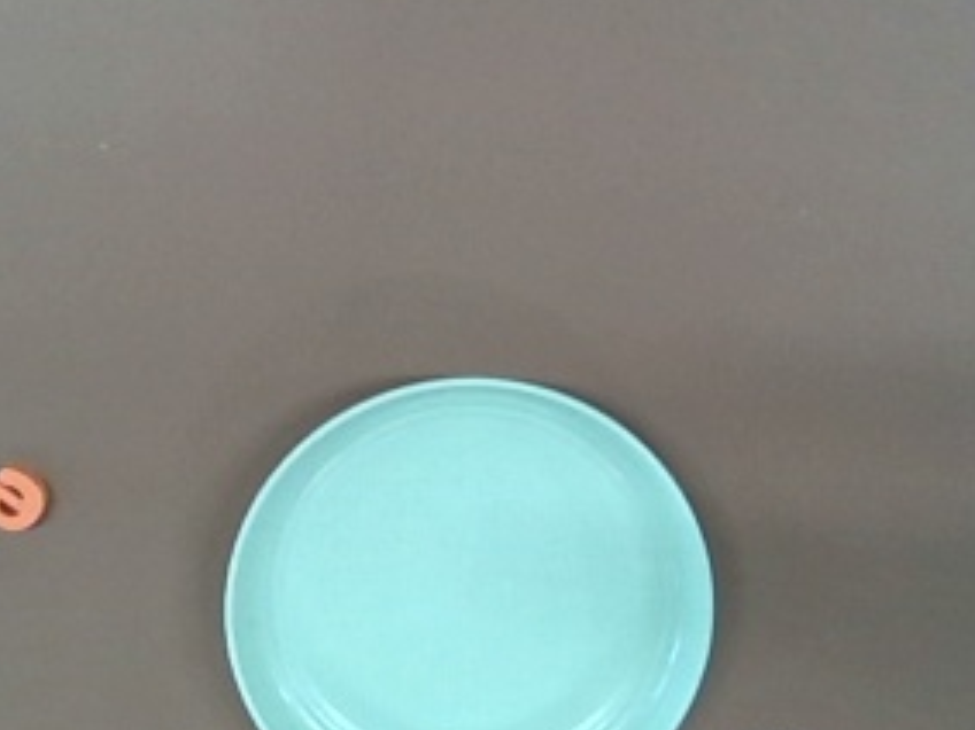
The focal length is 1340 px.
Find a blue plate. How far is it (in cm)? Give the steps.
Position in the image: (470, 580)
Edges: (225, 609), (711, 609)
Size in the image = 711 - 225 = 486 px
Physical size ~ 19.9 cm
Depth = focal length * physical size / size in the image = 1340 * 19.9 / 486 = 54.9 cm
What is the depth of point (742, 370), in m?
0.55
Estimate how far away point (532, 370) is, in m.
0.55
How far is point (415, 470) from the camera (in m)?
0.55
